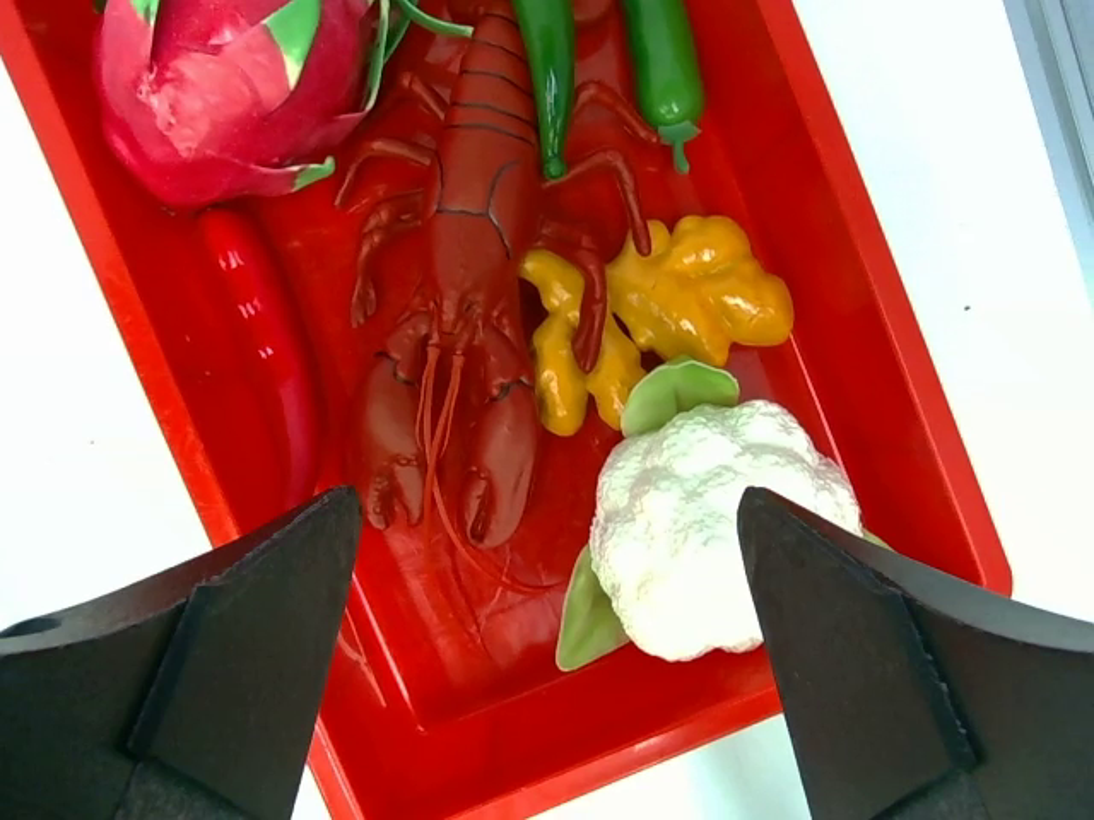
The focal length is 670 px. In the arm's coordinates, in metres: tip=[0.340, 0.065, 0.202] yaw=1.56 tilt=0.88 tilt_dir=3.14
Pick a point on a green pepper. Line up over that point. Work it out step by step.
Green pepper: pixel (658, 26)
Spot straight below the gripper: (554, 459)
Error right in the picture: about 0.049 m
Error up in the picture: about 0.199 m
Picture right, in the arm's axes = (cos(yaw), sin(yaw)) = (cos(1.56), sin(1.56)) = (0.011, 1.000)
Picture up, in the arm's axes = (-sin(yaw), cos(yaw)) = (-1.000, 0.011)
Move = error right * picture right + error up * picture up = 0.049 * (0.011, 1.000) + 0.199 * (-1.000, 0.011) = (-0.198, 0.051) m
Goal = tip + move = (0.340, 0.065) + (-0.198, 0.051) = (0.142, 0.116) m
Distance to move = sqrt((-0.198)^2 + 0.051^2) = 0.204 m
Lined up already (within 0.02 m)? 0.204 >= 0.02, so no
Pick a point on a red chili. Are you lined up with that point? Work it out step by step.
Red chili: pixel (270, 323)
Spot straight below the gripper: (554, 459)
Error right in the picture: about -0.131 m
Error up in the picture: about 0.065 m
Picture right, in the arm's axes = (cos(yaw), sin(yaw)) = (cos(1.56), sin(1.56)) = (0.011, 1.000)
Picture up, in the arm's axes = (-sin(yaw), cos(yaw)) = (-1.000, 0.011)
Move = error right * picture right + error up * picture up = -0.131 * (0.011, 1.000) + 0.065 * (-1.000, 0.011) = (-0.066, -0.130) m
Goal = tip + move = (0.340, 0.065) + (-0.066, -0.130) = (0.274, -0.065) m
Distance to move = sqrt((-0.066)^2 + (-0.130)^2) = 0.146 m
Lined up (within 0.02 m)? 0.146 >= 0.02, so no
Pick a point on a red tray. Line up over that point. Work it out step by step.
Red tray: pixel (438, 726)
Spot straight below the gripper: (554, 459)
Error right in the picture: about -0.060 m
Error up in the picture: about -0.135 m
Picture right, in the arm's axes = (cos(yaw), sin(yaw)) = (cos(1.56), sin(1.56)) = (0.011, 1.000)
Picture up, in the arm's axes = (-sin(yaw), cos(yaw)) = (-1.000, 0.011)
Move = error right * picture right + error up * picture up = -0.060 * (0.011, 1.000) + (-0.135) * (-1.000, 0.011) = (0.134, -0.061) m
Goal = tip + move = (0.340, 0.065) + (0.134, -0.061) = (0.474, 0.004) m
Distance to move = sqrt(0.134^2 + (-0.061)^2) = 0.147 m
Lined up already (within 0.02 m)? 0.147 >= 0.02, so no
